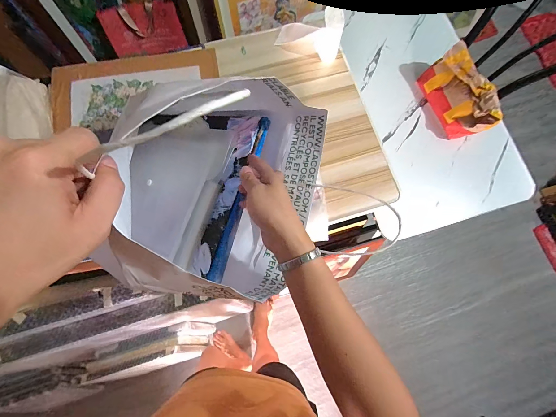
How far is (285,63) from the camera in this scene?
731mm

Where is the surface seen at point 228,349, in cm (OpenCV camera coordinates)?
(-22.9, 64.4, 119.9)

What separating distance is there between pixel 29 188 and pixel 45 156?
0.019 metres

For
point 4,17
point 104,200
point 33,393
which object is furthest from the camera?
point 4,17

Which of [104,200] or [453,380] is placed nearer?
[104,200]

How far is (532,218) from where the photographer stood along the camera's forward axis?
61.85 inches

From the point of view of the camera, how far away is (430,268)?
137.3 cm

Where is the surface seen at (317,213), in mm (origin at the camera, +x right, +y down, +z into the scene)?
(97, 11, 636)

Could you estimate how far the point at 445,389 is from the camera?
132.8 centimetres

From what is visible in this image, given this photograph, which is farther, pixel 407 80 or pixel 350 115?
pixel 407 80

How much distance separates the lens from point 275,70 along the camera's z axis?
72.7 centimetres

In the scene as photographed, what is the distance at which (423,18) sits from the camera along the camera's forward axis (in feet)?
2.910

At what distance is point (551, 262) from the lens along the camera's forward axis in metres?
1.464

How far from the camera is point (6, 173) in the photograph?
0.131 metres

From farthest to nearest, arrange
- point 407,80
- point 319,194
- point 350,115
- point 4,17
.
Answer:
point 4,17
point 407,80
point 350,115
point 319,194

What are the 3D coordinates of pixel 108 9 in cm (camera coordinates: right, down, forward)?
(-79.4, -93.3, 122.4)

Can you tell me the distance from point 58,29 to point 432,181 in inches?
70.57

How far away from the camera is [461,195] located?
780 mm

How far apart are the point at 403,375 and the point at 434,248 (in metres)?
0.699

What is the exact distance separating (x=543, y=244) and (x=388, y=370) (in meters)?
1.886

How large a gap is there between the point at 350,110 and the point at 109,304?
29.28 inches

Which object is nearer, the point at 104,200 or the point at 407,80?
the point at 104,200

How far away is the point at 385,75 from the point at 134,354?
1252 millimetres
